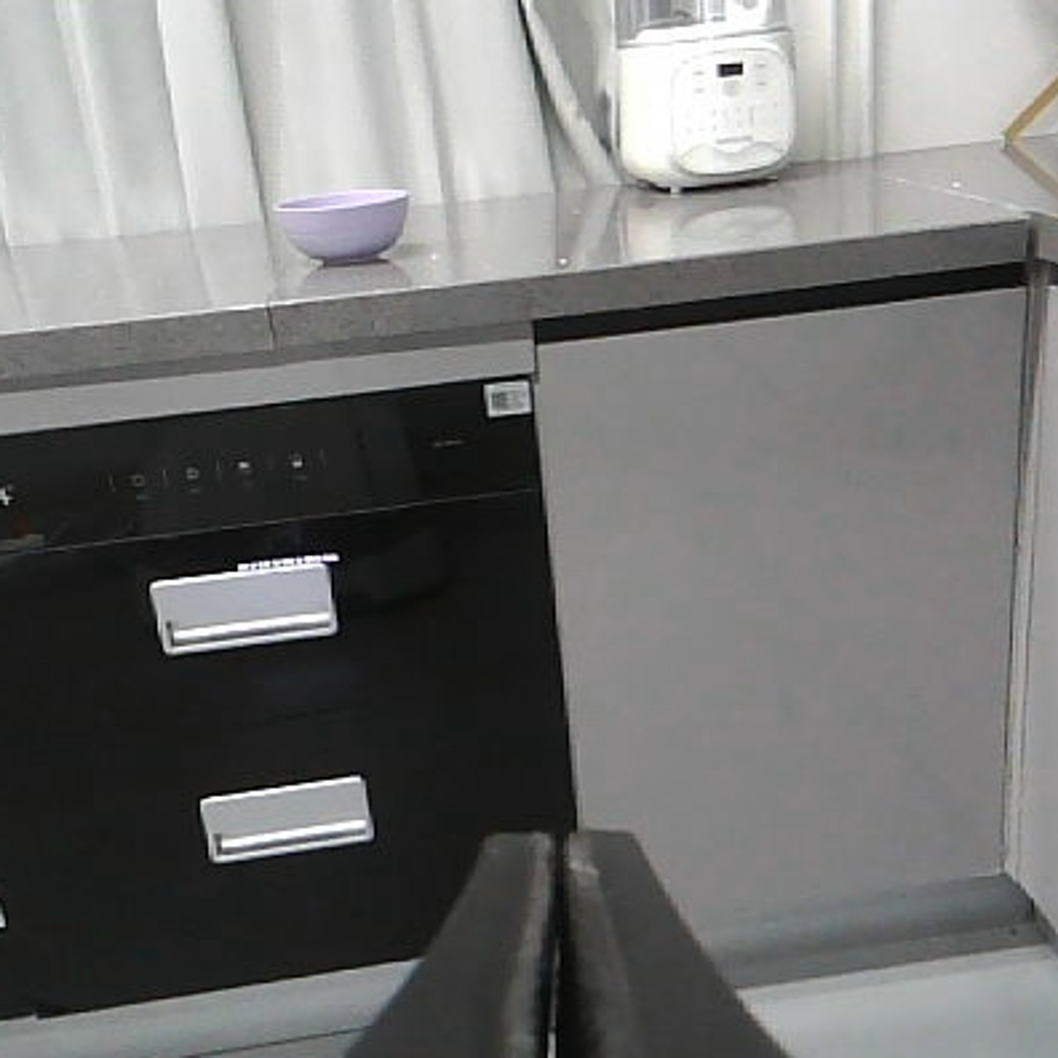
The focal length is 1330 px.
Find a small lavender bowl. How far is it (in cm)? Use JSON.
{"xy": [340, 225], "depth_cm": 130.7}
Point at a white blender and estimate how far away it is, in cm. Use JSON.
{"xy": [703, 65], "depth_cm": 147.8}
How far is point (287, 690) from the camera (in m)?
1.295
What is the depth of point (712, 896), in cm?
142.5
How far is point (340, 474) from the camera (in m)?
1.200
